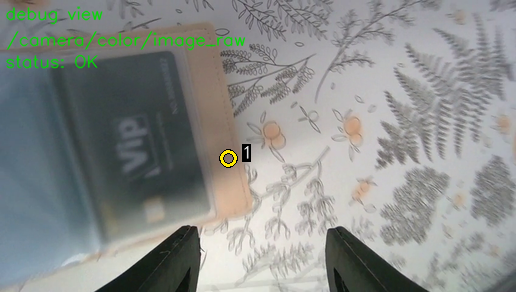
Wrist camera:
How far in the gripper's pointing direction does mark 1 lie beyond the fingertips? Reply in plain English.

59 millimeters more.

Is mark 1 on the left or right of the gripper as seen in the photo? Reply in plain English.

Pretty sure it's left.

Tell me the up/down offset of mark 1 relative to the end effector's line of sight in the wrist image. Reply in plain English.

Target offset 2 millimeters up.

